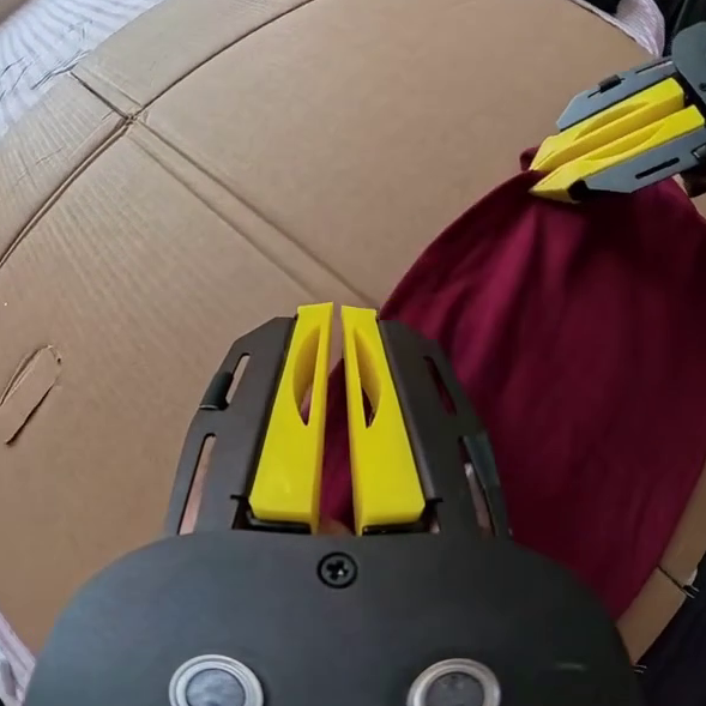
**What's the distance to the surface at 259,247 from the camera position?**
Seen from the camera, the surface at 259,247 lies at a depth of 36.5 cm.

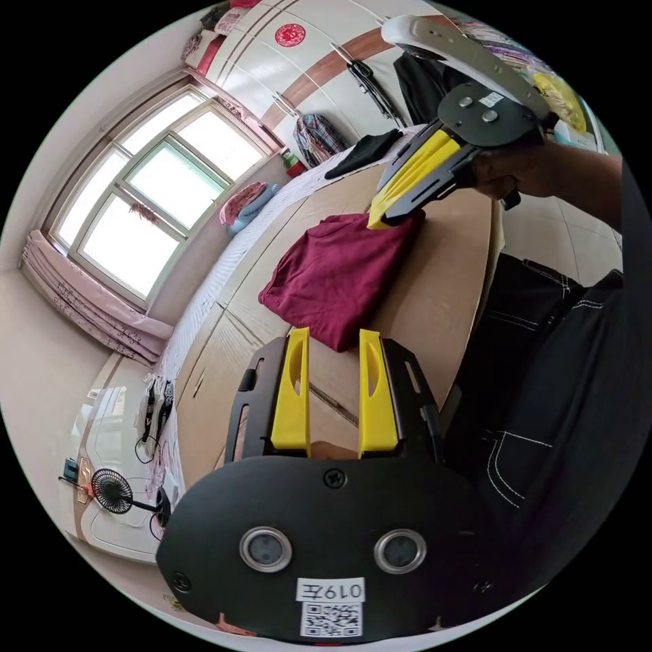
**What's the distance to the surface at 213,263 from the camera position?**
Seen from the camera, the surface at 213,263 lies at a depth of 318.6 cm.

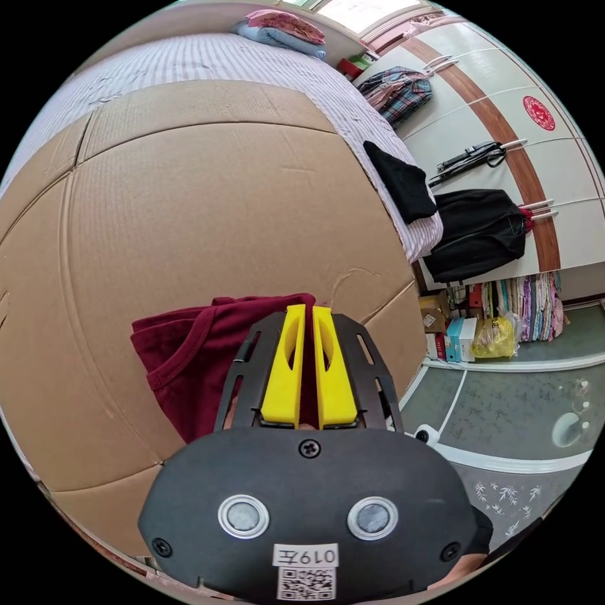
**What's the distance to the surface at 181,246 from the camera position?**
Seen from the camera, the surface at 181,246 lies at a depth of 31.3 cm.

